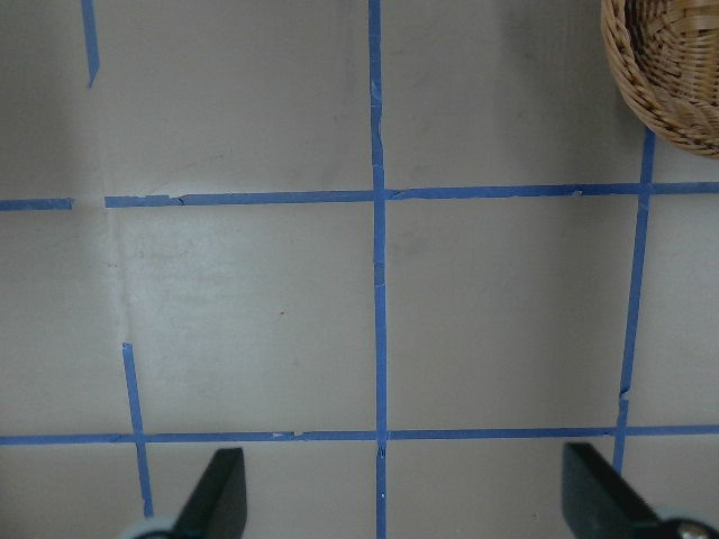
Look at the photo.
What distance is the spot at pixel 694,46 from the camera at (centimeters)? Digits only.

42.4

Need depth of the spot at pixel 549,153 from the camera. Answer in centimeters. Digits only.

45.6

Straight-line distance, the spot at pixel 549,153 to the spot at pixel 208,322 (centimeters)? Digits only.

34.8

What is the depth value of the spot at pixel 645,174 (centimeters)? Digits only.

45.9

